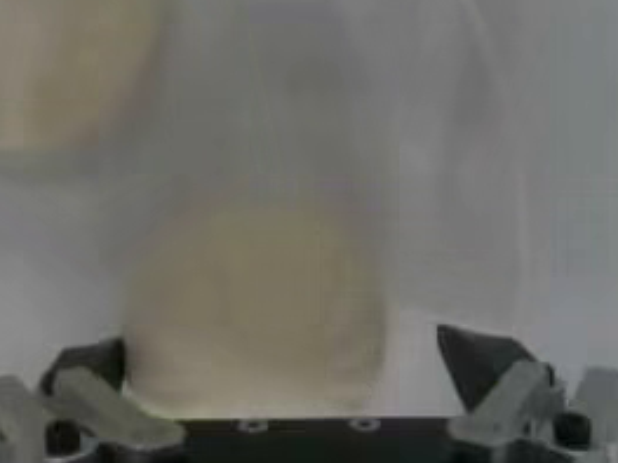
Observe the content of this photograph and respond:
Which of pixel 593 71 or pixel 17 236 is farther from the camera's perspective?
pixel 593 71

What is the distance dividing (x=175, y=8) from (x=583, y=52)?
0.150 m

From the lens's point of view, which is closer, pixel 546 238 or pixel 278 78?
pixel 278 78

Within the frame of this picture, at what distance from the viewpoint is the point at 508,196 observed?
259mm

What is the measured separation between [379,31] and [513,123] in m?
0.068

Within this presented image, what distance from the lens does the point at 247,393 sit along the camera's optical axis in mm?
235

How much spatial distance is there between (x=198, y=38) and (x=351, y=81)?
4.8 cm

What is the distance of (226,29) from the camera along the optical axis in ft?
0.738

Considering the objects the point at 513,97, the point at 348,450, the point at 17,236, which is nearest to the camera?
the point at 348,450

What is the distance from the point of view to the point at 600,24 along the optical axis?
0.922 feet

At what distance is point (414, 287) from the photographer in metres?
0.259

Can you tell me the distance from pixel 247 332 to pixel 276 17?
9.5cm

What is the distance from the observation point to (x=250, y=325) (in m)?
0.236

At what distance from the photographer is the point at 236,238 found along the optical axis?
0.776 ft

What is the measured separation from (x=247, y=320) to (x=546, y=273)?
0.374 ft

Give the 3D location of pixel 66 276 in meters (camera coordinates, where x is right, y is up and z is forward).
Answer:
(-0.070, -0.013, 0.222)

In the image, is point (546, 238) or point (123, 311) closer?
point (123, 311)

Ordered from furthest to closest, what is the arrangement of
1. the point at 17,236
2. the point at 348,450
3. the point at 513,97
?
the point at 513,97, the point at 17,236, the point at 348,450

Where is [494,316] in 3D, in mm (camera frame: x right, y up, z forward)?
(62, -28, 269)

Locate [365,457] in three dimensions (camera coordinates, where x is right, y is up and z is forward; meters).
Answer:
(0.011, -0.045, 0.162)

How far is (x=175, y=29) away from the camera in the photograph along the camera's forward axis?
0.220m

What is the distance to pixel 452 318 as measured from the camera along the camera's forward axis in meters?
0.265
